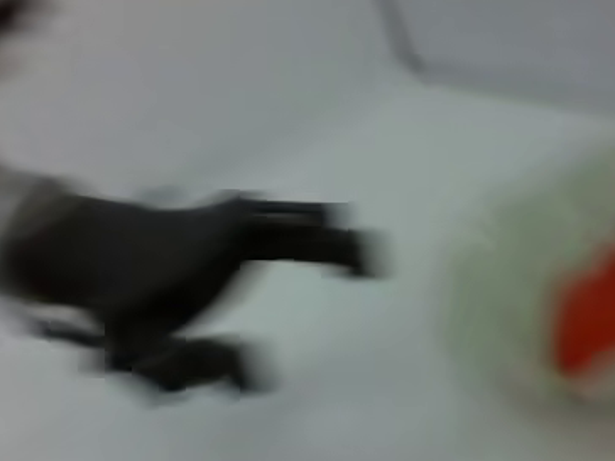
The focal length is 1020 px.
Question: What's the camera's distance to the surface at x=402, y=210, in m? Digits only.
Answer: 0.794

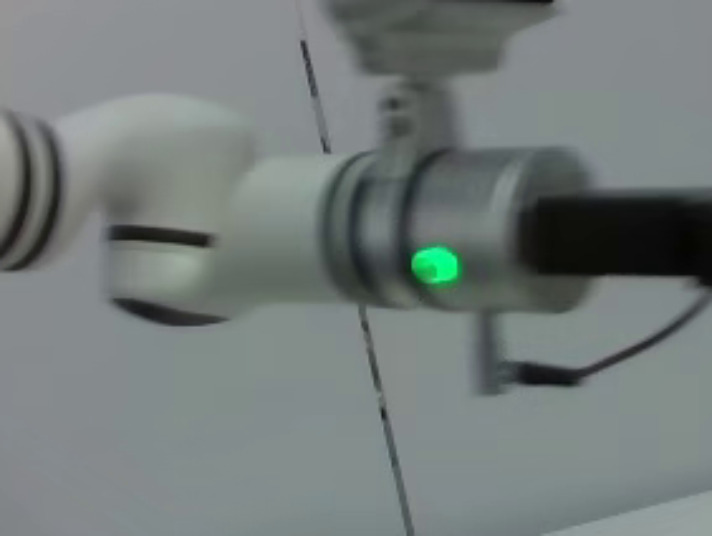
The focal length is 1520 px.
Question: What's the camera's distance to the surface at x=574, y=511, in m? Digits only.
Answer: 0.911

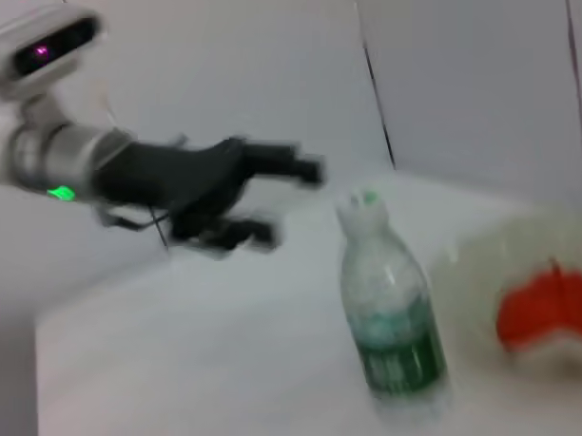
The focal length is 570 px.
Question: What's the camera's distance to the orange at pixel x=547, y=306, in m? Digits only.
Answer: 0.392

